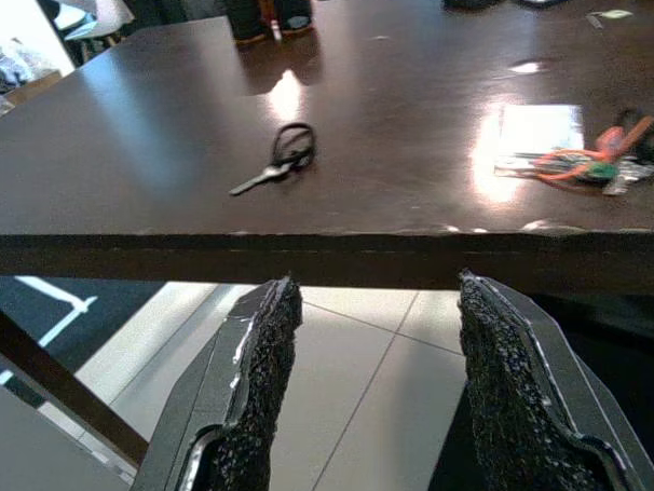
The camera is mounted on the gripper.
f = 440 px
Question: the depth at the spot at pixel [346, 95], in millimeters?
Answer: ~489 mm

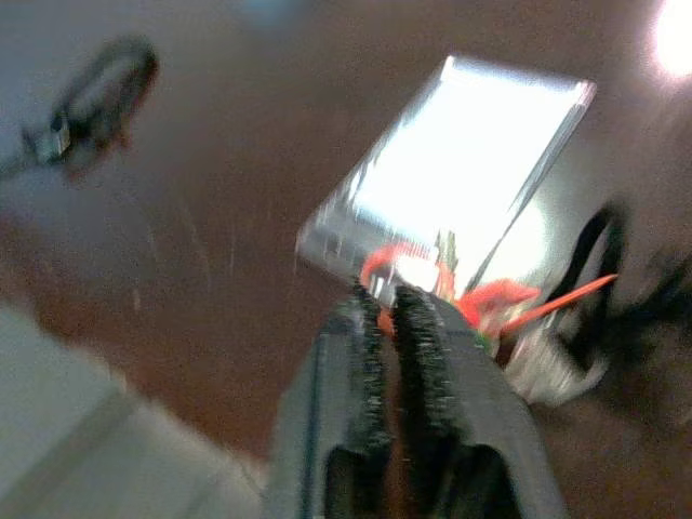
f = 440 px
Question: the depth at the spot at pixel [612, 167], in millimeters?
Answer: ~138 mm

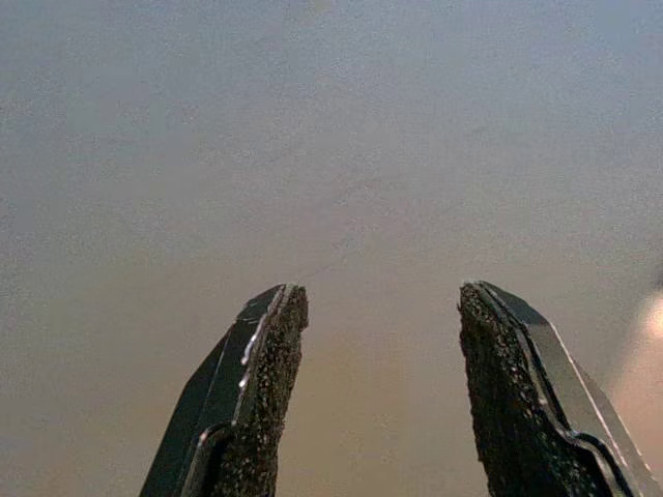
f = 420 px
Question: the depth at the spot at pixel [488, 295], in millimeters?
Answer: ~99 mm

